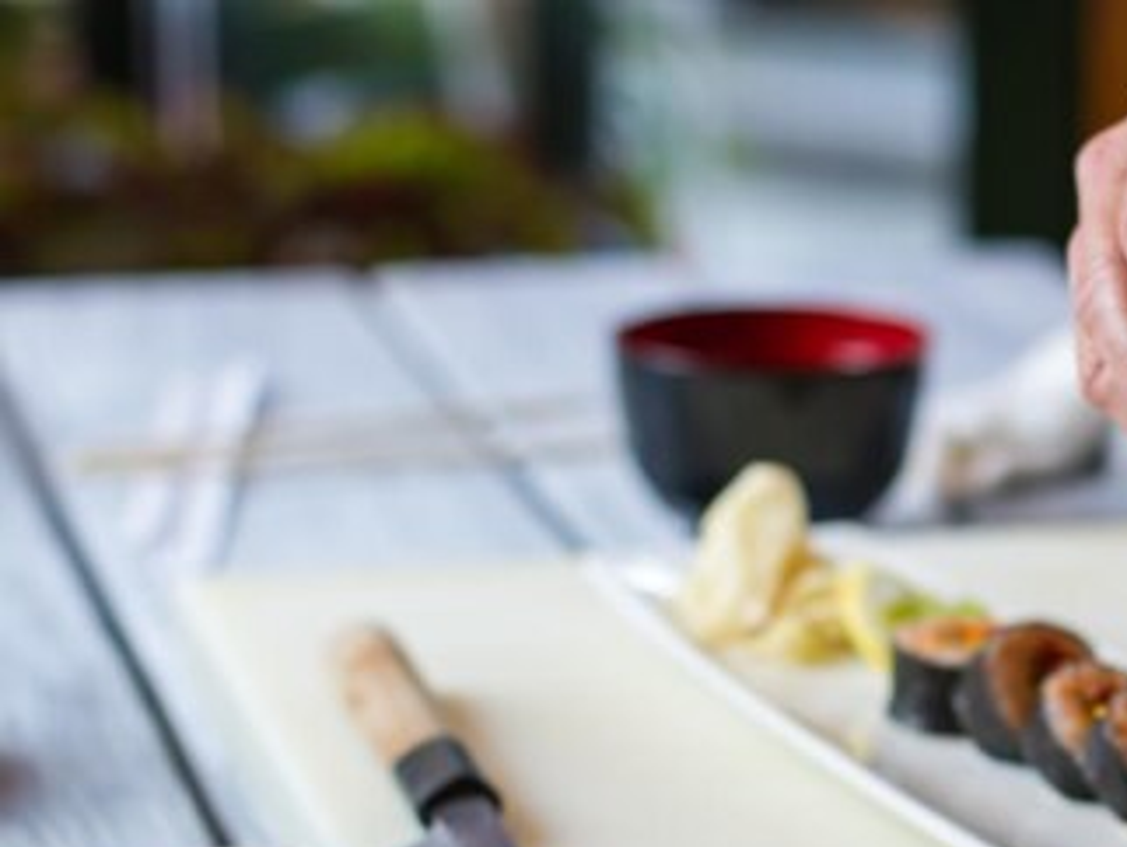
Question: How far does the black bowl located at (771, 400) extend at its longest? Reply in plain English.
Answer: Somewhere around 0.11 m.

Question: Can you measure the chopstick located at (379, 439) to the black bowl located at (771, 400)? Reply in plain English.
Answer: Approximately 0.28 m.

